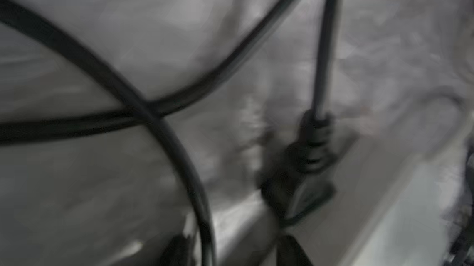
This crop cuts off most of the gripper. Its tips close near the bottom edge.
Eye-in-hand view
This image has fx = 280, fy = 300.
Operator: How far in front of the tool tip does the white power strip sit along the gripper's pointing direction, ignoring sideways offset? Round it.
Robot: 1 cm
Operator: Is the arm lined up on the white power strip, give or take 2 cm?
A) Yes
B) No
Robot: B
